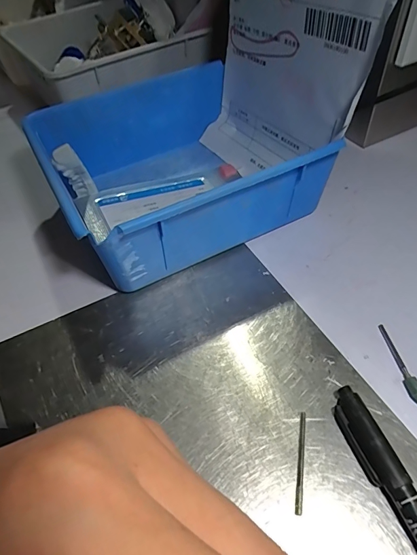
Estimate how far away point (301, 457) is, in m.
0.172
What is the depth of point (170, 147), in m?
0.241
